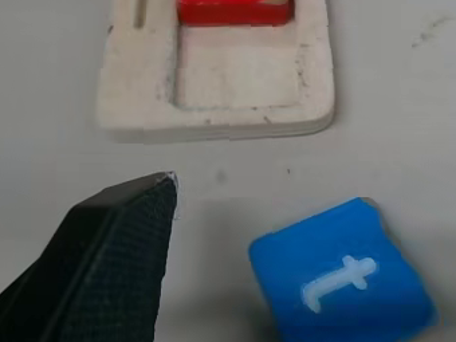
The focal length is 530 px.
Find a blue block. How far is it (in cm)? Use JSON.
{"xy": [339, 287], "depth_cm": 10.8}
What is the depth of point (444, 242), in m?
0.120
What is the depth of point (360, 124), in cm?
13.6
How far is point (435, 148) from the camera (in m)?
0.133
